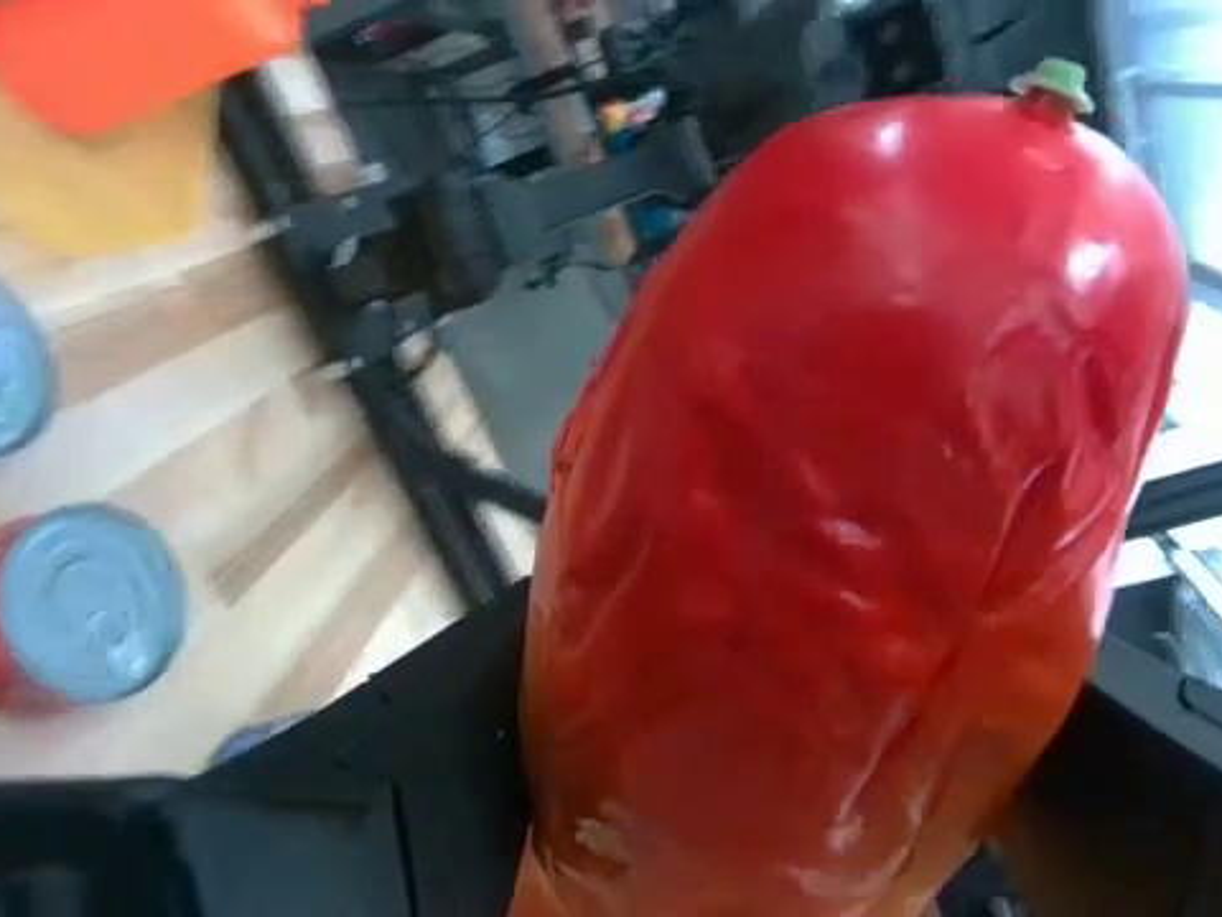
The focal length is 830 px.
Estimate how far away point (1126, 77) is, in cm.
343.2
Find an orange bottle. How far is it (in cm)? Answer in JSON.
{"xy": [98, 62], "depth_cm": 40.5}
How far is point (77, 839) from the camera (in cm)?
3.5
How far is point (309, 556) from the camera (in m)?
0.538
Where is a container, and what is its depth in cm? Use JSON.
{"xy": [62, 627], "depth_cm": 33.4}
